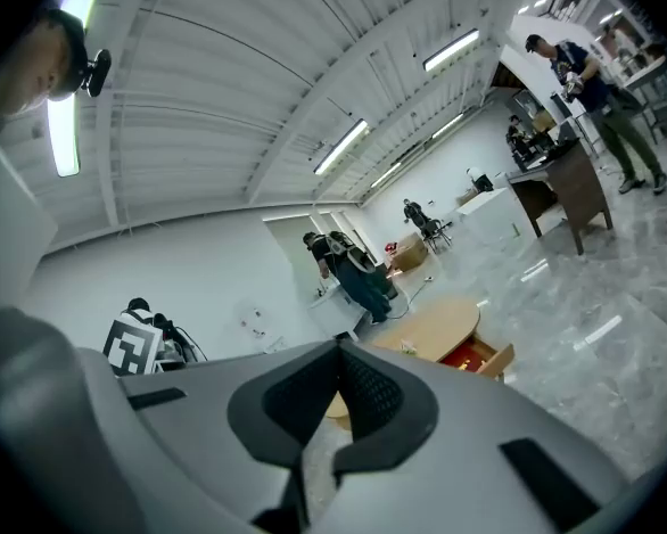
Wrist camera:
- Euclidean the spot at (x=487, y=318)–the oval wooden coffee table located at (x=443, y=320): 0.70m.
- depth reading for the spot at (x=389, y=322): 2.24m.
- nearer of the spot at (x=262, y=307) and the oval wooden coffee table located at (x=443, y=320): The oval wooden coffee table located at (x=443, y=320).
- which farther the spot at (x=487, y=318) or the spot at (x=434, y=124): The spot at (x=434, y=124).
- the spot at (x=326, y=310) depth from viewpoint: 2.50m.
